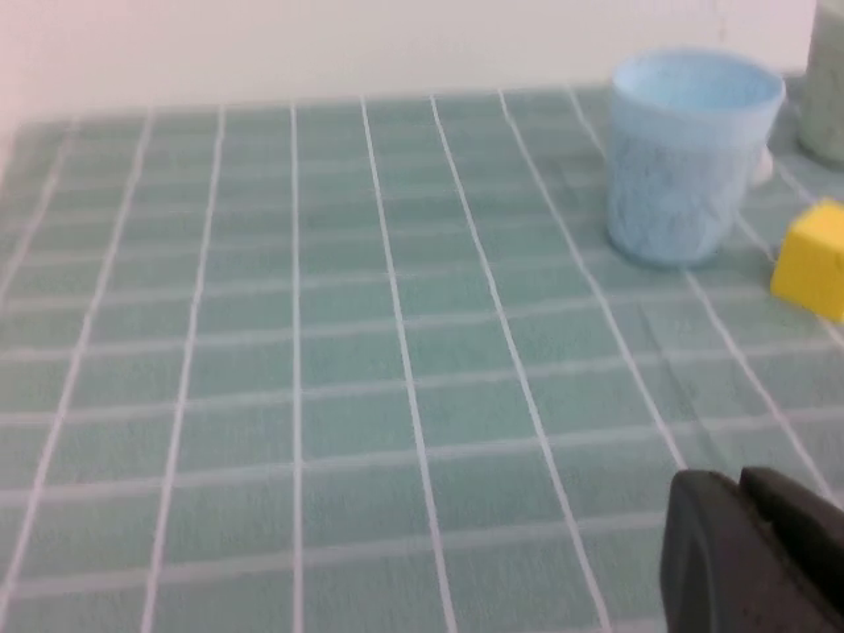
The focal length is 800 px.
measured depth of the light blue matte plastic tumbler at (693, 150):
360 millimetres
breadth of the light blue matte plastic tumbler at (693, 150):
67 millimetres
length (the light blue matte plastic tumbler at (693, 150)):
108 millimetres
